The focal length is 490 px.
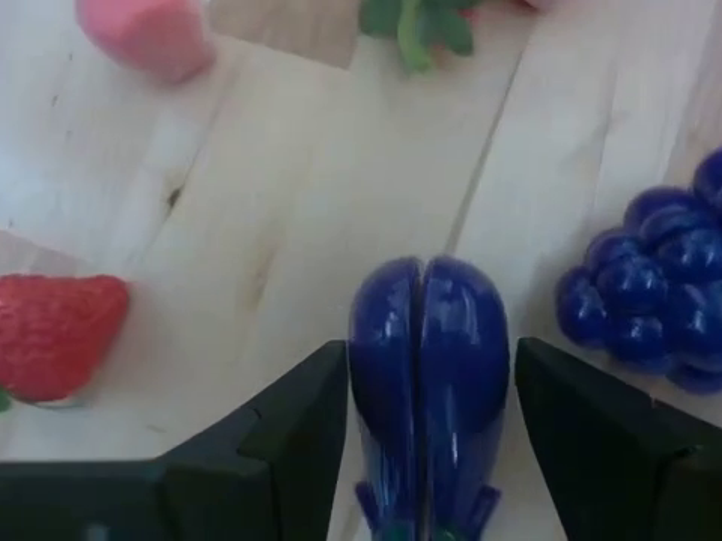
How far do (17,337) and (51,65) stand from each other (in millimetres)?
87

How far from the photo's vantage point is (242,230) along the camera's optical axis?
0.133m

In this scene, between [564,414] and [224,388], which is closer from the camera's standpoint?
[564,414]

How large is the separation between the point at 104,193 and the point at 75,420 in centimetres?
6.2

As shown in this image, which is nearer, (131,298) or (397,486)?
(397,486)

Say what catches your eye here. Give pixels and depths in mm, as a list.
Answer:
- pink fruit (145, 35): 121 mm
- purple toy eggplant (427, 374): 92 mm
- strawberry (33, 334): 111 mm

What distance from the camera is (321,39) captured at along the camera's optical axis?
137 millimetres

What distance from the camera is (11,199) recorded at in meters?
0.145

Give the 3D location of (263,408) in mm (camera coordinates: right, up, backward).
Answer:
(-14, -20, -73)

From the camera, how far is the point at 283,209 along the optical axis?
133 millimetres

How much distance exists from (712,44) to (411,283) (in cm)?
10.3

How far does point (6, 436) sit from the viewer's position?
0.446 ft

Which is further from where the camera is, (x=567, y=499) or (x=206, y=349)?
(x=206, y=349)

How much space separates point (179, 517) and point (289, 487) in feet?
0.092

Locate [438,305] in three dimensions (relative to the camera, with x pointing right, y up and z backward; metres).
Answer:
(0.015, -0.007, -0.095)

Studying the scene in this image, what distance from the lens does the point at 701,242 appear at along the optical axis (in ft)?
0.267

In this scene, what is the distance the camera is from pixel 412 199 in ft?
0.419

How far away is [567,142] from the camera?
0.124m
